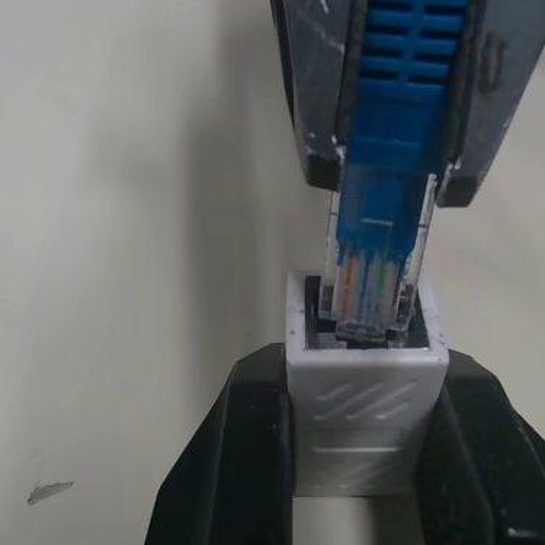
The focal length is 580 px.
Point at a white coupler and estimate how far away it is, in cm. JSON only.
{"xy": [362, 409], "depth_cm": 7.5}
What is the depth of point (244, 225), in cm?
14.2
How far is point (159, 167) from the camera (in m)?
0.156
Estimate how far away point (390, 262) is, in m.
0.069
